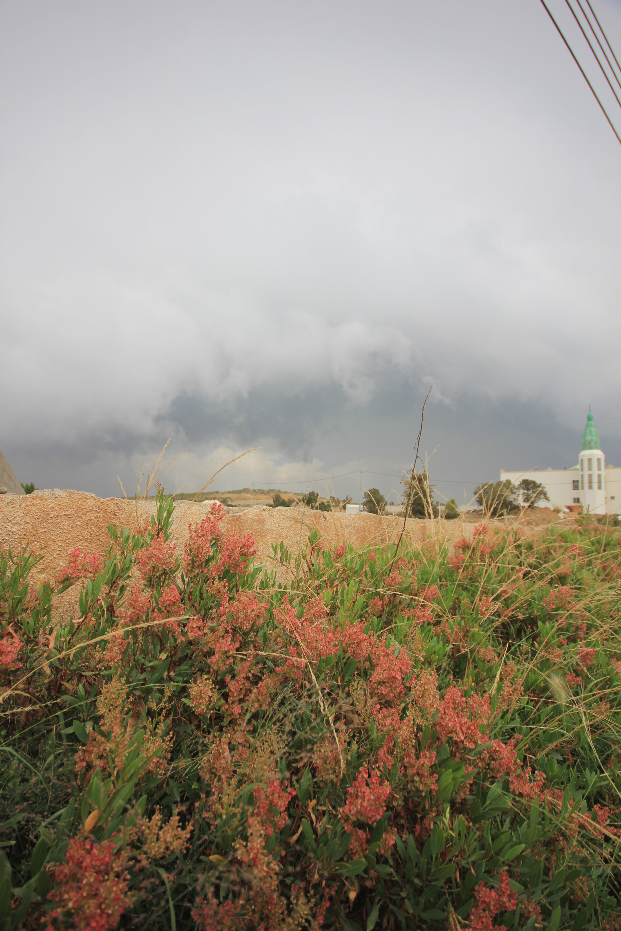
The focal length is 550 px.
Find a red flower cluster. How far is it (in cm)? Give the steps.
Position in the image: (203, 540)
Edge pixels: (187, 573), (220, 504)
Size in pixels = sqrt((220 - 187)^2 + (573 - 504)^2) = 76 px
Real size ≈ 13.8 cm
Depth = focal length * real size / size in pixels = 550 * 13.8 / 76 = 99.9 cm
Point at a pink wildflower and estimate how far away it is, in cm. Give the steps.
Position in the image: (366, 799)
Edge pixels: (351, 825), (378, 775)
Size in pixels = sqrt((378 - 351)^2 + (825 - 775)^2) = 57 px
Real size ≈ 7.2 cm
Depth = focal length * real size / size in pixels = 550 * 7.2 / 57 = 69.5 cm
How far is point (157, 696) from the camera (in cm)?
81.1
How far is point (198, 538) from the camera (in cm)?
98.3
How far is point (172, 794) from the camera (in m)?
0.760
